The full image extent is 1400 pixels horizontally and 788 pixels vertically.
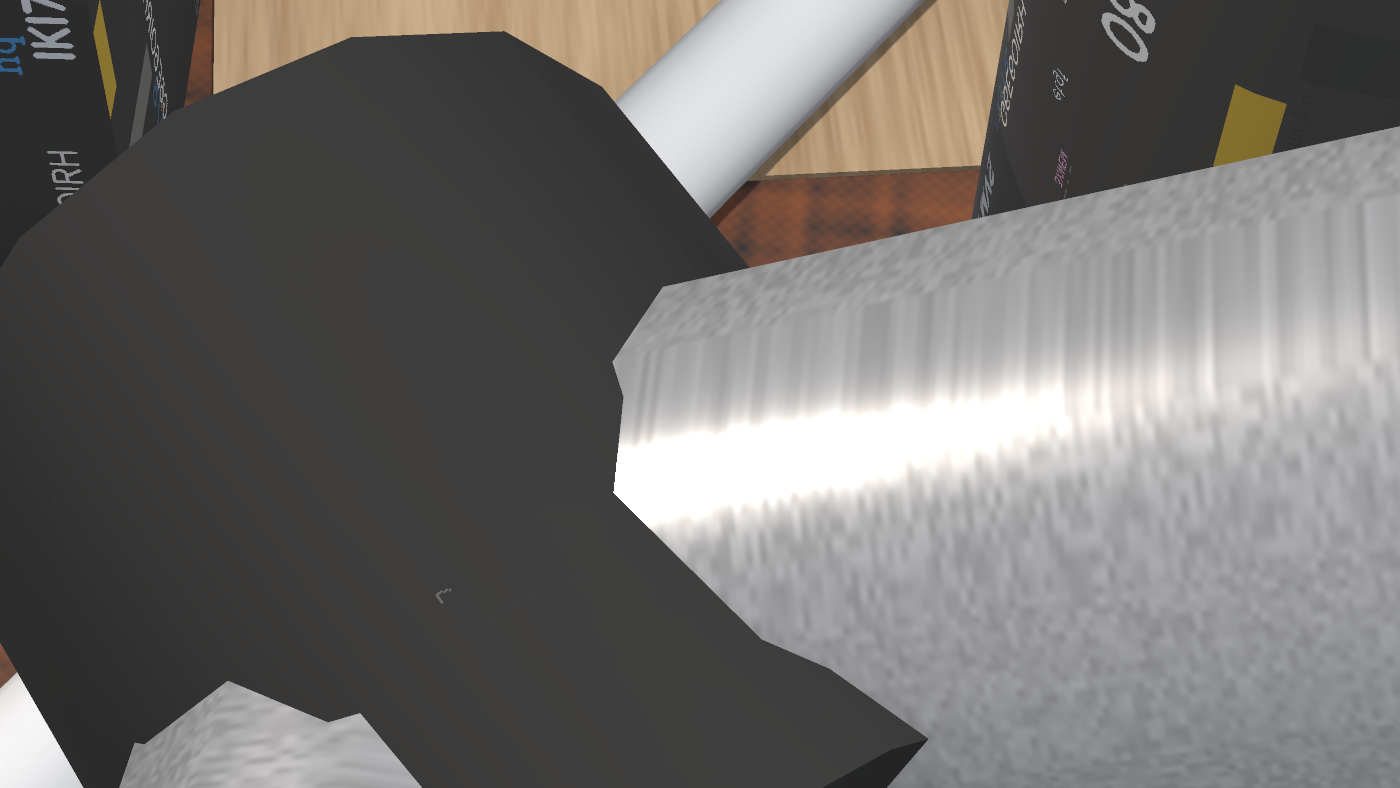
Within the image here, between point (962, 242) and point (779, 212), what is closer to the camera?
point (962, 242)

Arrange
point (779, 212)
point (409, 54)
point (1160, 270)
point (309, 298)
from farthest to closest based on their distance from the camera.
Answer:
point (779, 212), point (409, 54), point (309, 298), point (1160, 270)

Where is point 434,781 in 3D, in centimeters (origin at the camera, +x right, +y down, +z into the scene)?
(-2.3, 3.3, 24.8)

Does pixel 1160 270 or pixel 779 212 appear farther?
pixel 779 212

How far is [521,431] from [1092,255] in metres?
0.05

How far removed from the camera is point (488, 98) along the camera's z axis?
0.29m

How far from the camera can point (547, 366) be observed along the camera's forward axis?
10.50 inches

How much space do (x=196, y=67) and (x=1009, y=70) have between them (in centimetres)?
17.4

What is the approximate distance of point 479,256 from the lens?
27.4 cm

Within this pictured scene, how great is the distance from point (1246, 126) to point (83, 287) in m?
0.15

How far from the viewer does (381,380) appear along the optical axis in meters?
0.27

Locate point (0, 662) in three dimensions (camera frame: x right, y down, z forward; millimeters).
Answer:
(-106, 41, 436)

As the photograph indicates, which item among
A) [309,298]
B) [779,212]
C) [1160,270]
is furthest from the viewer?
[779,212]

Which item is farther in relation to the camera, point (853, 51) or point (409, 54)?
point (853, 51)

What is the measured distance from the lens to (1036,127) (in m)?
0.39

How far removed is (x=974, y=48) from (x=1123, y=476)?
28.7cm

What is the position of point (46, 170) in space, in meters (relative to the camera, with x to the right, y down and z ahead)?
(-0.101, -0.034, 0.443)

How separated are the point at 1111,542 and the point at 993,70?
11.21 inches

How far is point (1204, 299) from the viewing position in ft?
0.79

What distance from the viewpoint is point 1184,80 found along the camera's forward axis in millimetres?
352

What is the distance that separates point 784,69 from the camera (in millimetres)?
482

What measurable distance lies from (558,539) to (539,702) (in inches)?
0.63

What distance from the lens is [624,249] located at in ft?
0.93
